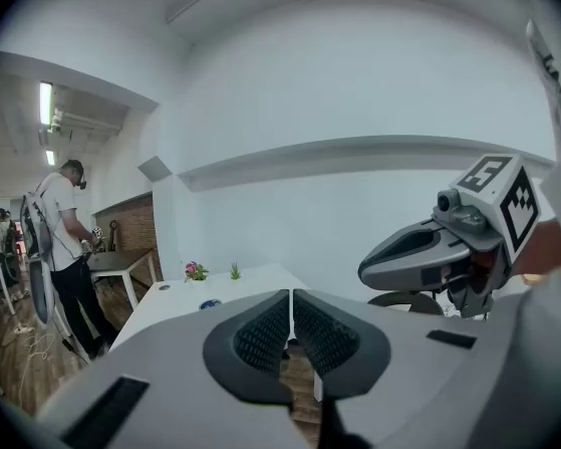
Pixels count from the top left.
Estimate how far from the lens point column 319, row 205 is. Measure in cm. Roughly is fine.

91

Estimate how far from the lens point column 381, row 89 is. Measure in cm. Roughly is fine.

57

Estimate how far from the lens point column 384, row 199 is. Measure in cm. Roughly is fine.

78

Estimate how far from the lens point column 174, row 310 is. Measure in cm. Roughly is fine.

52

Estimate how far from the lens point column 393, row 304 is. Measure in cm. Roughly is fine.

69

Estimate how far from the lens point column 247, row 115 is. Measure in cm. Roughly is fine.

85

